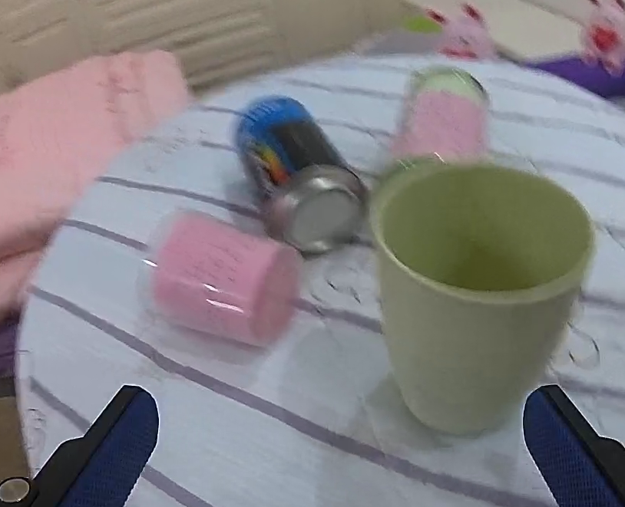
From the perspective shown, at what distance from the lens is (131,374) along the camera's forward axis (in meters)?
0.25

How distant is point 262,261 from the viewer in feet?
0.76

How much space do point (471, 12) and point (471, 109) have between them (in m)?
0.49

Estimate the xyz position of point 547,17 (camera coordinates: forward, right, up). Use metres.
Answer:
(1.307, 0.779, 0.801)

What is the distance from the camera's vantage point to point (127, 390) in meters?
0.11

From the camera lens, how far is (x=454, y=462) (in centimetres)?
18.9

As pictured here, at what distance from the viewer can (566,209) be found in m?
0.16

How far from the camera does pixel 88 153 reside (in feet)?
2.86

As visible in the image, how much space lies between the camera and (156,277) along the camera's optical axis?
0.778ft

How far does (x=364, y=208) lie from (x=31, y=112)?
118.7 centimetres

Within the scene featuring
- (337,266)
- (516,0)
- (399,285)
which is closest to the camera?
(399,285)

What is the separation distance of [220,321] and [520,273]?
14.6cm

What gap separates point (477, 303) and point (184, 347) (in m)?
0.18

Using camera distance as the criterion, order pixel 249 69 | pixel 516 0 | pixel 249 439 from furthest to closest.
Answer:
pixel 249 69, pixel 516 0, pixel 249 439

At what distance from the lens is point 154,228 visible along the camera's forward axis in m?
0.35

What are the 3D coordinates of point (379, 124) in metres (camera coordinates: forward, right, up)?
(0.407, 0.059, 0.115)

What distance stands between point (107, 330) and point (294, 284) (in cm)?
12.7

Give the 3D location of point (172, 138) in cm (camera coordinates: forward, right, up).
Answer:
(44.8, -14.0, 11.4)

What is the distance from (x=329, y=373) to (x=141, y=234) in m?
0.19

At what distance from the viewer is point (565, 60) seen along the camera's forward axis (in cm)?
77.8

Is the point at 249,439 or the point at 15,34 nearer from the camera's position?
the point at 249,439

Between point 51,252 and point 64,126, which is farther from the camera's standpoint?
point 64,126

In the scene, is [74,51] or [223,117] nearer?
[223,117]
